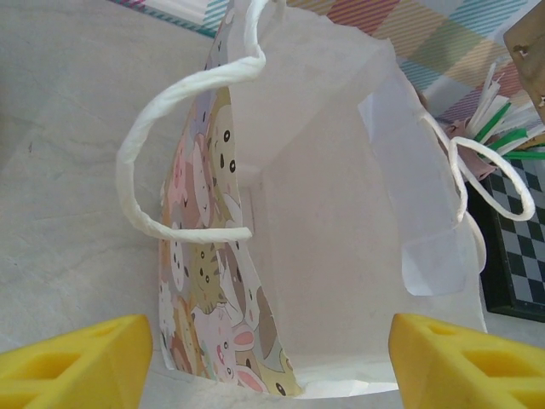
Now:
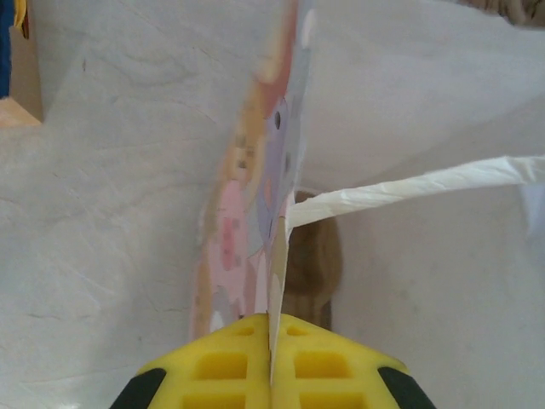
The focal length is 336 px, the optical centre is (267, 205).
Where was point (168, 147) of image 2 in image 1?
[107, 215]
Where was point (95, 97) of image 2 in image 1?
[40, 174]
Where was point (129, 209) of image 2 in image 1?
[68, 272]
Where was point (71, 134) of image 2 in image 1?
[14, 206]
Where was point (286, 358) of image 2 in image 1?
on the gripper
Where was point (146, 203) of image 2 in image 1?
[86, 265]
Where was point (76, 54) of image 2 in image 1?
[23, 138]
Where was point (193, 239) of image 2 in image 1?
[132, 296]
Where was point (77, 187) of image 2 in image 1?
[15, 255]
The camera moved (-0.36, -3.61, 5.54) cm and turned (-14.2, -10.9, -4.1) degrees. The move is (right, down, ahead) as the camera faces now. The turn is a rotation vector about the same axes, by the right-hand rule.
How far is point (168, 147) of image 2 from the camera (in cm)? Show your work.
In image 1: (107, 215)
Lens distortion: small
With the camera's turn undone = (107, 215) rotated by (14.2, 10.9, 4.1) degrees = (179, 124)
Disparity in y = 124 - 147 = -23 px
Pixels from centre = 124 - 205 = -81 px
Depth = (focal length · move down - pixels from centre · move ahead) / disparity = (336 · (-3.61) - (-81) · 5.54) / (-23) = (-1212.96 - (-448.74)) / (-23) = -764.22 / (-23) = 33.2 cm
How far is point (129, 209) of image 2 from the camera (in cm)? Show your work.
In image 1: (68, 272)
Lens distortion: small
With the camera's turn undone = (68, 272) rotated by (14.2, 10.9, 4.1) degrees = (148, 175)
Disparity in y = 175 - 209 = -34 px
Pixels from centre = 175 - 205 = -30 px
Depth = (focal length · move down - pixels from centre · move ahead) / disparity = (336 · (-3.61) - (-30) · 5.54) / (-34) = (-1212.96 - (-166.2)) / (-34) = -1046.76 / (-34) = 30.8 cm
